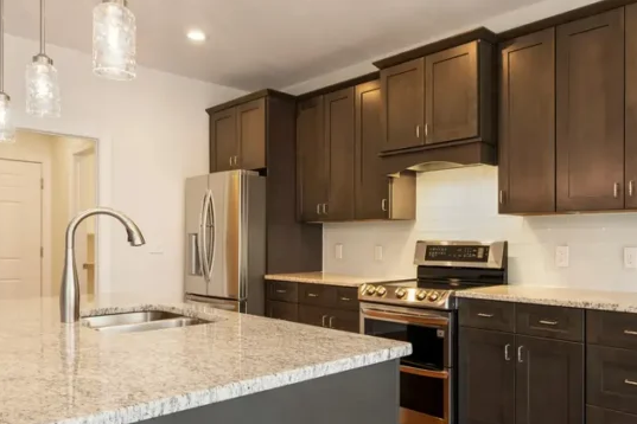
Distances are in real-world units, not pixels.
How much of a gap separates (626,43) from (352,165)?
213 cm

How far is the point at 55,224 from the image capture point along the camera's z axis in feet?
21.0

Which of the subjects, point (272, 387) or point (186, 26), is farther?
point (186, 26)

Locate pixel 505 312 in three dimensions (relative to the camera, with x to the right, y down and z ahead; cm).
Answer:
(99, 53, 287)

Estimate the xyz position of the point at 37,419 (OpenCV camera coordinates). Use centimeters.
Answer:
(-44, 33, 96)

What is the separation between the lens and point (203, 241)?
15.9ft

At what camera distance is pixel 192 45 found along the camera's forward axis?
177 inches

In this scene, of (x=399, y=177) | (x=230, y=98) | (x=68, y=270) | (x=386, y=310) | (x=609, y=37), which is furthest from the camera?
(x=230, y=98)

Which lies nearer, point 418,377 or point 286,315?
point 418,377

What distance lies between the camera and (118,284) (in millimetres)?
4895

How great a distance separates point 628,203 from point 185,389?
2.39 meters

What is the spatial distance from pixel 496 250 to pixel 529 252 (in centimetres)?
21

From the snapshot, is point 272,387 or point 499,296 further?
point 499,296

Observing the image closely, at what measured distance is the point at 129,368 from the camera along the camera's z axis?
1332mm

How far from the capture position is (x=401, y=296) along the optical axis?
332 centimetres

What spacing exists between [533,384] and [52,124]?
150 inches

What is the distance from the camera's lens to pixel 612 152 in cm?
273

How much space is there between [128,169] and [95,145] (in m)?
0.30

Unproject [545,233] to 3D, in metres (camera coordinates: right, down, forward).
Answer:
(1.38, 0.13, 3.30)

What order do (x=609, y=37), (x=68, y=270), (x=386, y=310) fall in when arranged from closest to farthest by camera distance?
(x=68, y=270)
(x=609, y=37)
(x=386, y=310)

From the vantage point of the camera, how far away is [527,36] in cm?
317

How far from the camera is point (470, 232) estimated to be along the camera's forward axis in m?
3.72

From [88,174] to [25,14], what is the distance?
1.94 m
